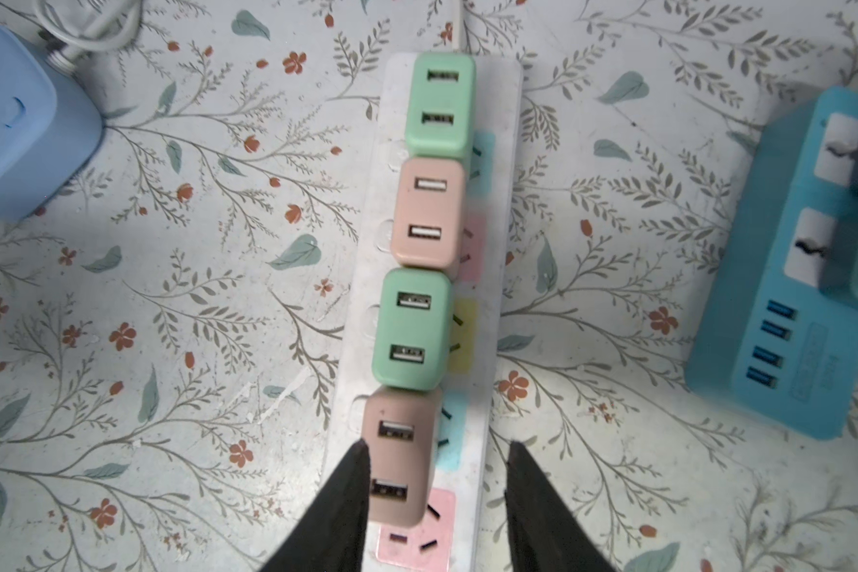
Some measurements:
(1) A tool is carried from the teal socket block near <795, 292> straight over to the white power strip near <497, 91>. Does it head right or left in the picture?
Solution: left
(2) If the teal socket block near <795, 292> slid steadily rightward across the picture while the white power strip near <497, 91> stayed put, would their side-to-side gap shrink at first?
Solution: no
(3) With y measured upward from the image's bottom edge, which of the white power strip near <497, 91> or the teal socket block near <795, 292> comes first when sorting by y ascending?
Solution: the teal socket block
